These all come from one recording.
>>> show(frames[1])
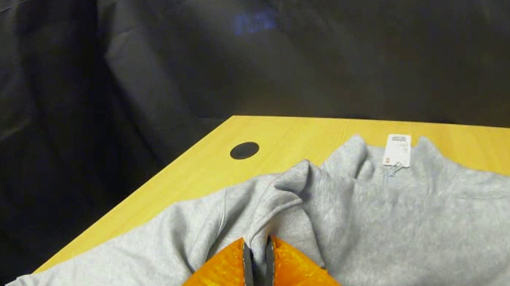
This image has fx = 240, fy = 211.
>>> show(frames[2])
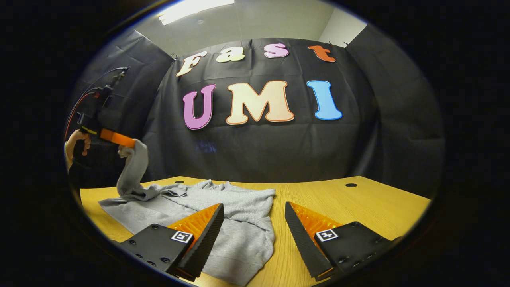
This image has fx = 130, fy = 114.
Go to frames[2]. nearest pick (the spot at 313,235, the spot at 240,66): spot at 313,235
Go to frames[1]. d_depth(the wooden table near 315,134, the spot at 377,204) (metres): 0.208
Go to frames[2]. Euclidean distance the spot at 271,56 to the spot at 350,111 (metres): 0.667
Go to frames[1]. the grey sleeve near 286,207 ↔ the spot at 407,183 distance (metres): 0.186
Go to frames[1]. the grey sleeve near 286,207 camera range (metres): 0.151
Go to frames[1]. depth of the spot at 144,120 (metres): 0.763
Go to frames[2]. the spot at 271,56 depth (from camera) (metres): 0.688
